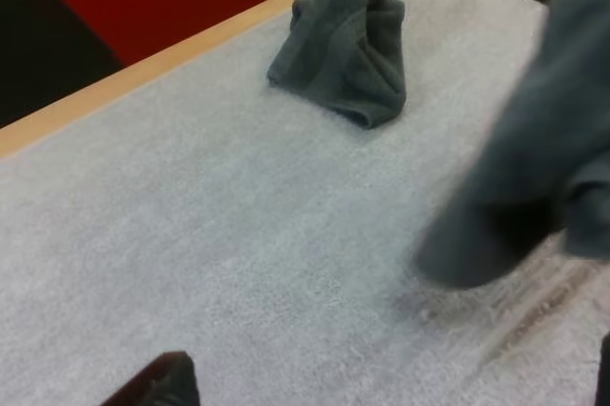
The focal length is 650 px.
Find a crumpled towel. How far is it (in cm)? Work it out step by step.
Pixel: (349, 45)
Edge pixels: (292, 12), (401, 62)
Size in the image = √((401 - 292)² + (62 - 12)²) = 120 px
True size ≈ 11.1 cm
Distance from the camera = focal length · true size / size in the image = 650 · 11.1 / 120 = 60.1 cm
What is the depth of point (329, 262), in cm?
45.0
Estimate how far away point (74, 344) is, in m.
0.417
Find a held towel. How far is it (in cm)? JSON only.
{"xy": [569, 131], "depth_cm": 25.0}
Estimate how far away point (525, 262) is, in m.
0.442
